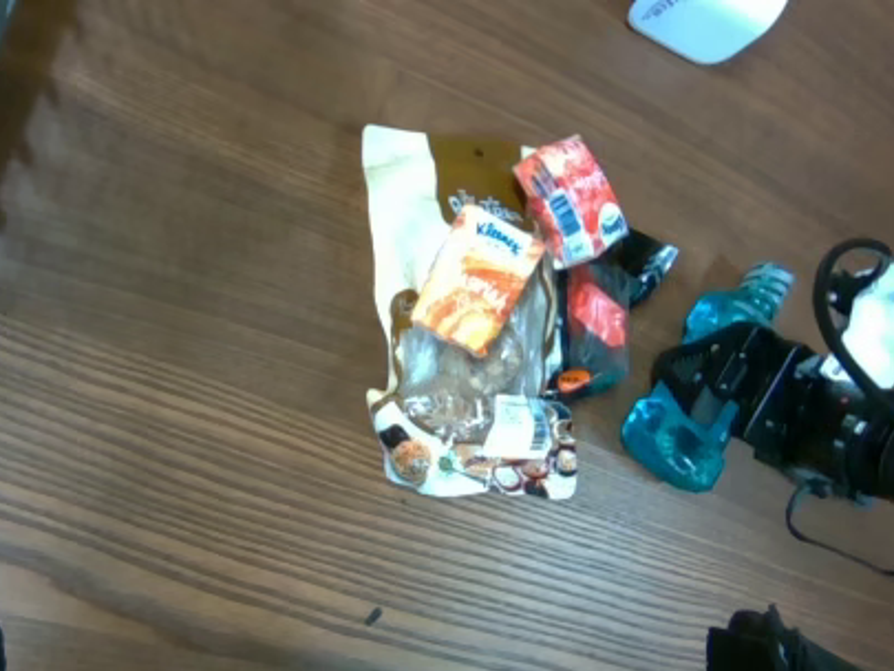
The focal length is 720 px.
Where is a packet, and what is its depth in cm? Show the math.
Pixel: (572, 206)
Endpoints: (544, 146), (598, 255)
Size in the image = √((598 - 544)² + (255 - 146)²) = 122 px
True size ≈ 7.4 cm
Distance = focal length · true size / size in the image = 720 · 7.4 / 122 = 43.7 cm
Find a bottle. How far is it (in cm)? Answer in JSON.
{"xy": [676, 442], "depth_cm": 47.2}
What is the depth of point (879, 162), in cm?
58.6
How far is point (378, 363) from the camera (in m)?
0.442
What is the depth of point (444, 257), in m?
0.399
